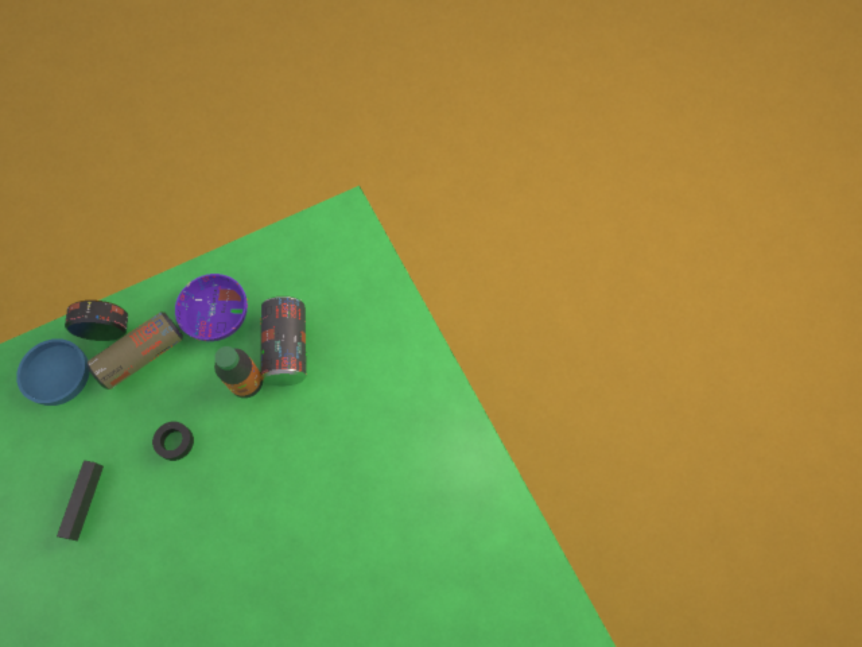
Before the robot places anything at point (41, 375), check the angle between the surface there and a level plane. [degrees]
About 0°.
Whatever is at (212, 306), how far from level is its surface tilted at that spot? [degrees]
About 0°.
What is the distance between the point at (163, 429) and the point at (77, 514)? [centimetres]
About 15.7 centimeters.
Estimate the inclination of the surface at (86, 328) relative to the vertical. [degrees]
About 1°.
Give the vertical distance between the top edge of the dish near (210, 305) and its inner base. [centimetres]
About 2.4 centimeters.
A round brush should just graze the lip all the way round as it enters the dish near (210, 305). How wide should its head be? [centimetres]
About 10.4 centimeters.
